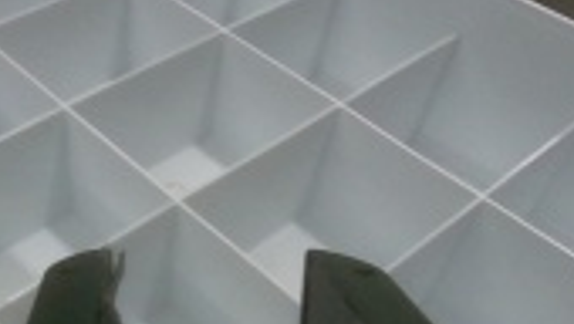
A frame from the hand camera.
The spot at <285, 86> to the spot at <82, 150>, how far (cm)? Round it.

The estimated distance from the spot at <82, 150> to the spot at <285, 86> is 8 cm.

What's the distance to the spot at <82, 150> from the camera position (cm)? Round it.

The spot at <82, 150> sits 26 cm from the camera.

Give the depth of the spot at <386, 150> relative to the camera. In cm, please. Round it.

The distance from the camera to the spot at <386, 150> is 28 cm.

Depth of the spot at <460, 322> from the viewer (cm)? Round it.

Looking through the camera, the spot at <460, 322> is about 28 cm away.

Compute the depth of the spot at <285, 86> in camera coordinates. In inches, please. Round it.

In camera coordinates, the spot at <285, 86> has a depth of 12 in.

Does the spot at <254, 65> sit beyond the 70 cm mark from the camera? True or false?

false

